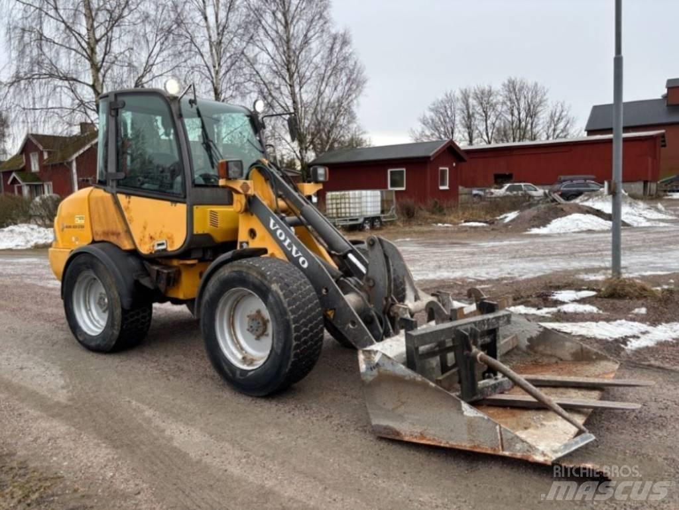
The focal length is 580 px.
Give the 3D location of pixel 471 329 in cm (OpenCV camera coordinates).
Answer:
(88, 50, 387)

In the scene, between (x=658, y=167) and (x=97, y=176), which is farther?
(x=658, y=167)

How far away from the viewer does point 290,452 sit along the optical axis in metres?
3.68

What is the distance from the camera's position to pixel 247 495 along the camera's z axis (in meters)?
3.17

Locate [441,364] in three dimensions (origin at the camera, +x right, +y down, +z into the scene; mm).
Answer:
(695, 749, 3928)

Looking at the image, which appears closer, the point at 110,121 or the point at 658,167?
the point at 110,121

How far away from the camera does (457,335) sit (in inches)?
146

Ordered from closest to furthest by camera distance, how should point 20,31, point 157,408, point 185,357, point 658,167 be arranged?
point 157,408
point 185,357
point 20,31
point 658,167

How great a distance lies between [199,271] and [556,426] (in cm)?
356

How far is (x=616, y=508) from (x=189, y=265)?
4.08 m

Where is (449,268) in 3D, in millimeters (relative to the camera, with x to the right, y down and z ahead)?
(2161, 268, 11336)

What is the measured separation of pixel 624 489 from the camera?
3.08m

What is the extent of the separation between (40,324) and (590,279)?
796cm

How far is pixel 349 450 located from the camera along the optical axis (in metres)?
3.66

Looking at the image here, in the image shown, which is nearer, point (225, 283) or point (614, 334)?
point (225, 283)

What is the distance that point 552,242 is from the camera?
53.9ft

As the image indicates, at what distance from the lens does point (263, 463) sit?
3531mm

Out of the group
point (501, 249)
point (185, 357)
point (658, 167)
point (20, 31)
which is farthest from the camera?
point (658, 167)

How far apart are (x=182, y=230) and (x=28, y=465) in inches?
90.0

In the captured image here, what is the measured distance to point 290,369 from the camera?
4.19 meters

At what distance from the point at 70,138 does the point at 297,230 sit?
61.7 feet

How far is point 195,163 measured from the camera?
5273 millimetres

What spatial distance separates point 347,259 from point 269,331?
36.3 inches
